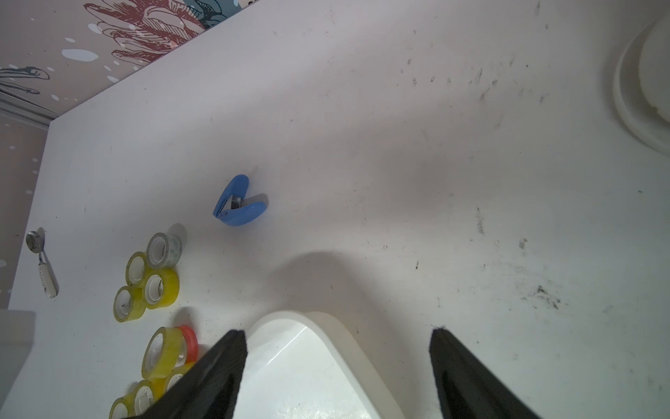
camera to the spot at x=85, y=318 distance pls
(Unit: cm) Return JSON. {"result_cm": 37.8}
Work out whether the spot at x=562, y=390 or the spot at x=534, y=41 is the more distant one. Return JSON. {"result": "spot at x=534, y=41"}
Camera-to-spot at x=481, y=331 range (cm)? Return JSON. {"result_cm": 18.8}
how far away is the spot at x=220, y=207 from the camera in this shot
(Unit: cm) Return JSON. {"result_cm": 28.9}
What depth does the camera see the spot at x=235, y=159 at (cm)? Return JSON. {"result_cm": 32.4}
